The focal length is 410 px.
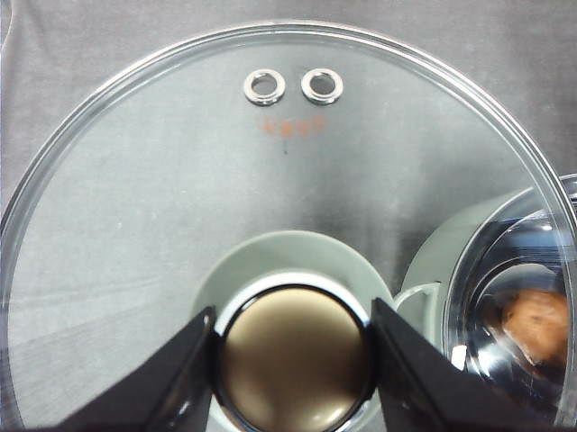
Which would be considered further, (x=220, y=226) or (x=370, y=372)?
(x=220, y=226)

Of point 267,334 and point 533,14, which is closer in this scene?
point 267,334

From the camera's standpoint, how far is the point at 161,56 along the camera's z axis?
6.47 inches

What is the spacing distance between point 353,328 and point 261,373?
2.7 centimetres

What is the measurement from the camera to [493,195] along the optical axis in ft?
1.442

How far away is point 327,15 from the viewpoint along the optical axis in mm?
486

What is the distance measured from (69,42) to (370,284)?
1.469ft

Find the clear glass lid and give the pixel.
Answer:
[179, 198]

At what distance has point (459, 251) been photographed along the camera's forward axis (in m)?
0.300

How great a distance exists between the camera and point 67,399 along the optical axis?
39.9 centimetres

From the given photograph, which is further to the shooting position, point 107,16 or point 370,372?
point 107,16

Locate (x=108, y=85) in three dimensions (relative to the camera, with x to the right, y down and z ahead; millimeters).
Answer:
(-76, -52, 163)

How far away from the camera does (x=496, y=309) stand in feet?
1.034

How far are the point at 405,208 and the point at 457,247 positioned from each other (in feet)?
0.430

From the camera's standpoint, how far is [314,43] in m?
0.177

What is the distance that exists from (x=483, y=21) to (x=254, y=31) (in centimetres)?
42.0

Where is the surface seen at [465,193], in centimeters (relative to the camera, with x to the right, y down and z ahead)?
(17.8, -2.3, 44.1)

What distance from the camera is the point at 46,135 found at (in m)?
0.456
